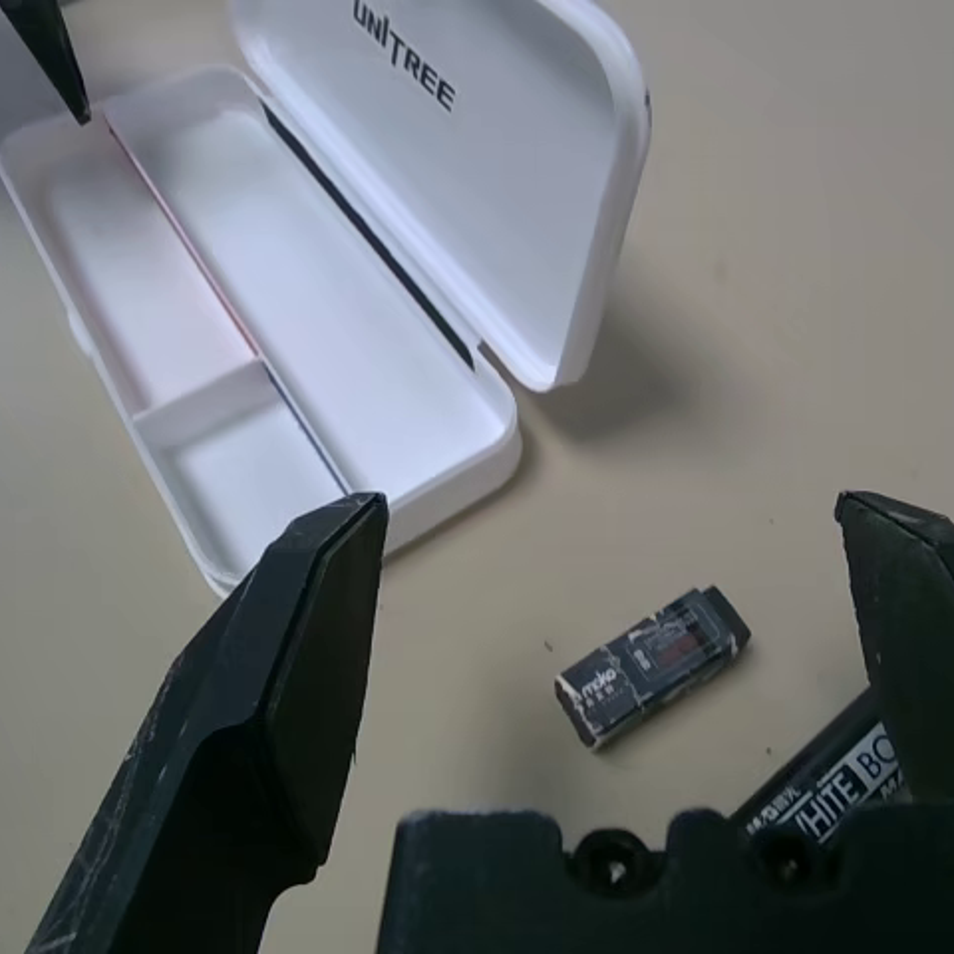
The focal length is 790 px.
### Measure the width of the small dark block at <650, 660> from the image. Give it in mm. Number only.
16

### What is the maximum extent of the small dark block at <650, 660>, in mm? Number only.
43

